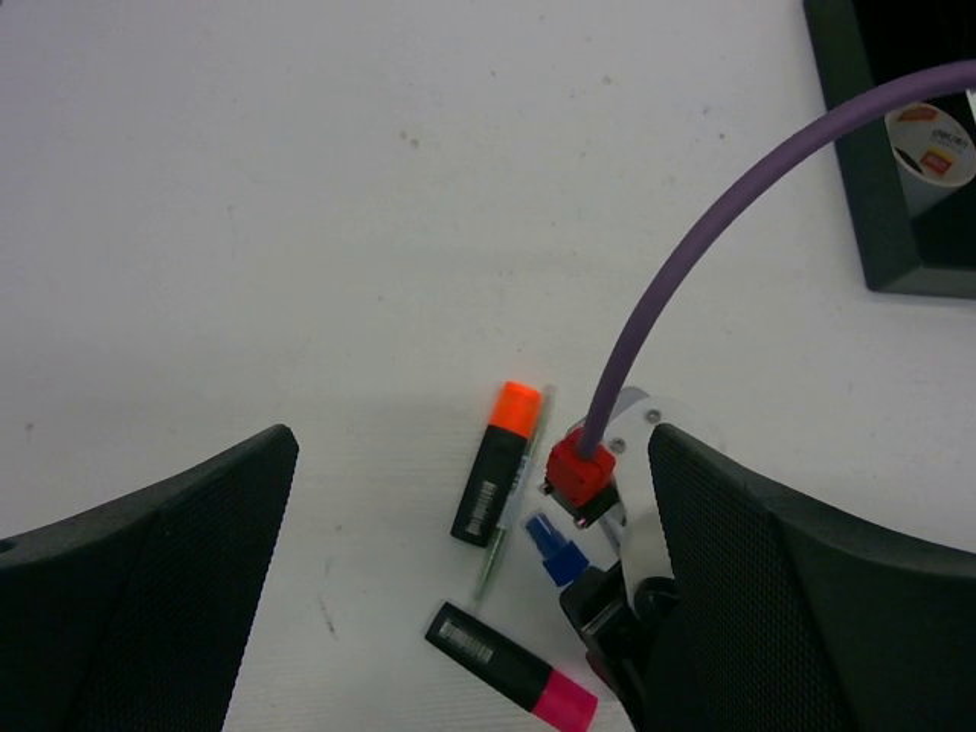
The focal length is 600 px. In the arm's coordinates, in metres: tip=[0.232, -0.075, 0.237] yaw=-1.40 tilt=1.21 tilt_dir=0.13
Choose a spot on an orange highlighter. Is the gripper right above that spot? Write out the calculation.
Orange highlighter: pixel (513, 420)
Spot straight below the gripper: (429, 544)
Offset right in the picture ≈ 0.049 m
Offset up in the picture ≈ 0.074 m
Picture right, in the arm's axes = (cos(yaw), sin(yaw)) = (cos(-1.40), sin(-1.40)) = (0.170, -0.985)
Picture up, in the arm's axes = (-sin(yaw), cos(yaw)) = (0.985, 0.170)
Move = offset right × picture right + offset up × picture up = 0.049 × (0.170, -0.985) + 0.074 × (0.985, 0.170) = (0.081, -0.036) m
Goal = tip + move = (0.232, -0.075) + (0.081, -0.036) = (0.313, -0.111) m
Length of the move = √(0.081² + (-0.036)²) = 0.089 m
Lined up (within 0.02 m)? 0.089 ≥ 0.02, so no
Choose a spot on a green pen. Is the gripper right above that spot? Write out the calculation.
Green pen: pixel (510, 514)
Spot straight below the gripper: (429, 544)
Offset right in the picture ≈ 0.049 m
Offset up in the picture ≈ 0.018 m
Picture right, in the arm's axes = (cos(yaw), sin(yaw)) = (cos(-1.40), sin(-1.40)) = (0.170, -0.985)
Picture up, in the arm's axes = (-sin(yaw), cos(yaw)) = (0.985, 0.170)
Move = offset right × picture right + offset up × picture up = 0.049 × (0.170, -0.985) + 0.018 × (0.985, 0.170) = (0.026, -0.045) m
Goal = tip + move = (0.232, -0.075) + (0.026, -0.045) = (0.258, -0.120) m
Length of the move = √(0.026² + (-0.045)²) = 0.052 m
Lined up (within 0.02 m)? 0.052 ≥ 0.02, so no
